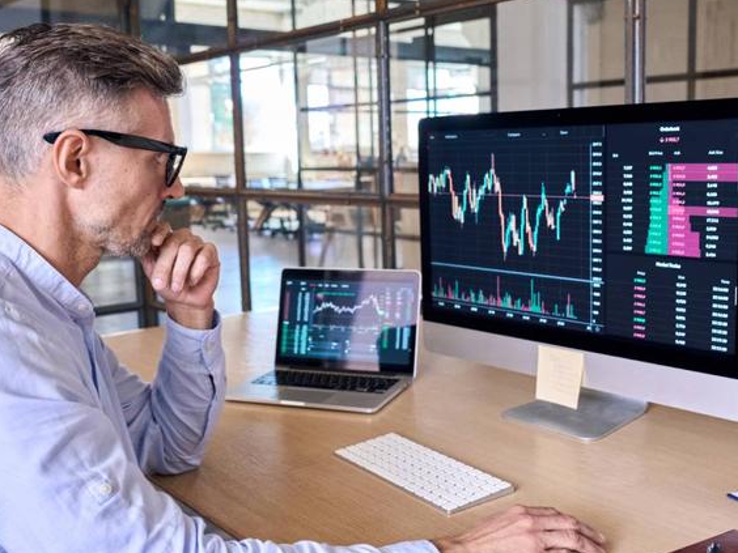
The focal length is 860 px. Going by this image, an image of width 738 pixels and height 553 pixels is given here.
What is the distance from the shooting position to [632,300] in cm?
132

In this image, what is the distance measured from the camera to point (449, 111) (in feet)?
8.17

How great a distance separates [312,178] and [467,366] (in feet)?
4.11

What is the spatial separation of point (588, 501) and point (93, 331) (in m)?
0.69

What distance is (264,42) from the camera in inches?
113

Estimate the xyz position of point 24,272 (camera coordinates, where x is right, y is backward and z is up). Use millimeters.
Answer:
(-405, -1028, 5)

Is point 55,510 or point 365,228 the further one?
point 365,228

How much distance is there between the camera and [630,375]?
4.38 feet

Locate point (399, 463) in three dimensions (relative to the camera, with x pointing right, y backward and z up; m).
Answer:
(0.05, -1.29, -0.28)

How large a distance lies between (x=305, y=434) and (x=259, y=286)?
71.1 inches

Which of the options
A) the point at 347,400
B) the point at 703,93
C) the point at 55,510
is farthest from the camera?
the point at 703,93

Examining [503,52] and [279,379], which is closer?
[279,379]

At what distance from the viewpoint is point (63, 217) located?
105cm

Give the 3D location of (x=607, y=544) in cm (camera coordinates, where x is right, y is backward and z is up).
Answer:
(28, -102, -32)

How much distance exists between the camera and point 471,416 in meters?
1.50

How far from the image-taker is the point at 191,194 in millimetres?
3547

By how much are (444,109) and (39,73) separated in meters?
1.63

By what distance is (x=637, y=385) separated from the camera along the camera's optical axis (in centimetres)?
132

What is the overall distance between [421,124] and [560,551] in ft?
3.00

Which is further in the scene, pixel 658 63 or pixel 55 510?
pixel 658 63

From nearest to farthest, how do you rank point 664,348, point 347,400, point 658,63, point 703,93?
point 664,348 → point 347,400 → point 658,63 → point 703,93

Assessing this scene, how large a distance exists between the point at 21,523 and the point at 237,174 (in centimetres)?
241

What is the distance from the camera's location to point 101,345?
4.15 feet
